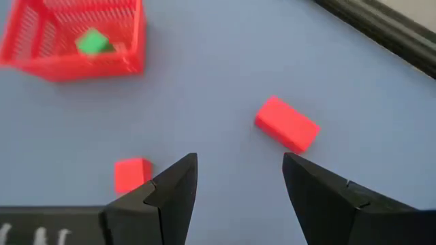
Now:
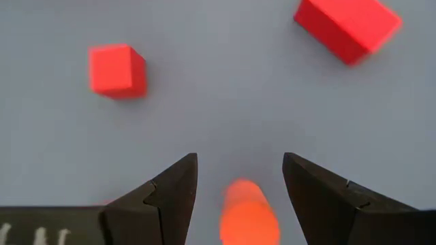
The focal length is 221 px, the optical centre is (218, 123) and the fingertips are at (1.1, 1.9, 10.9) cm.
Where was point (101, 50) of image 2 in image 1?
[123, 162]
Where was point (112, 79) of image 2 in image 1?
[130, 183]
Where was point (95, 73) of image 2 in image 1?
[118, 179]
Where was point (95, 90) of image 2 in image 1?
[116, 191]
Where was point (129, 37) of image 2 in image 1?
[143, 148]
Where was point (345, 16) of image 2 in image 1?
[285, 127]
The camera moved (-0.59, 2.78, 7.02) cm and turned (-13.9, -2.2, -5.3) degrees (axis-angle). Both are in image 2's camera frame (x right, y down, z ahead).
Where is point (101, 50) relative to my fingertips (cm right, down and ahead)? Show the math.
Same point in image 1: (123, 162)
Lens distortion: small
Without the rotation = (123, 162) rotated by (13.9, 2.2, 5.3) degrees = (133, 100)
Shift in y = 100 - 50 = 50 px
Pixels from centre = 100 - 123 = -23 px
Depth = (focal length × move down - pixels from centre × move ahead) / shift = (221 × 2.78 - (-23) × 7.02) / 50 = (614.38 - (-161.46)) / 50 = 775.84 / 50 = 15.5 cm
Right of the camera = (x - centre x) × depth / focal length = (101 - 218) × 15.5 / 221 = -8.2 cm
Down from the camera = (y - centre y) × depth / focal length = (50 - 123) × 15.5 / 221 = -5.1 cm
Offset = (right, down, depth) - fingertips = (-8.2, -5.1, 15.5) - (1.1, 1.9, 10.9) = (-9.3, -7.0, 4.6) cm
Between the fingers? no
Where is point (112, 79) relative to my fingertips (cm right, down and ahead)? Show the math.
Same point in image 1: (130, 183)
Lens distortion: small
Without the rotation = (130, 183) rotated by (13.9, 2.2, 5.3) degrees = (140, 120)
Shift in y = 120 - 79 = 41 px
Pixels from centre = 120 - 123 = -3 px
Depth = (focal length × move down - pixels from centre × move ahead) / shift = (221 × 2.78 - (-3) × 7.02) / 41 = (614.38 - (-21.06)) / 41 = 635.44 / 41 = 15.5 cm
Right of the camera = (x - centre x) × depth / focal length = (112 - 218) × 15.5 / 221 = -7.4 cm
Down from the camera = (y - centre y) × depth / focal length = (79 - 123) × 15.5 / 221 = -3.1 cm
Offset = (right, down, depth) - fingertips = (-7.4, -3.1, 15.5) - (1.1, 1.9, 10.9) = (-8.5, -5.0, 4.6) cm
Between the fingers? no
